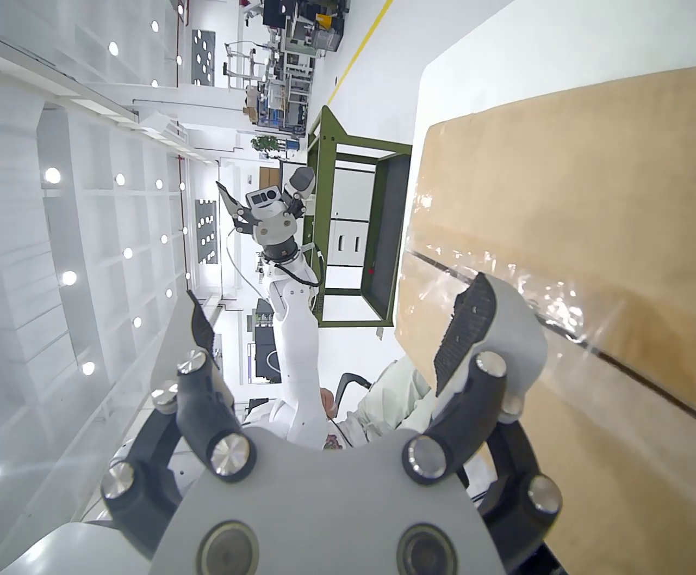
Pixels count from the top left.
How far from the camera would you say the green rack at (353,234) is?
192.4 centimetres
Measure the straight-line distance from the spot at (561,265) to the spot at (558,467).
10.6 centimetres
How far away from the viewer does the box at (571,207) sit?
12.1 centimetres
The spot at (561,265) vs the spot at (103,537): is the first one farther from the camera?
nope
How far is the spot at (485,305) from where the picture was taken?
8.4 centimetres
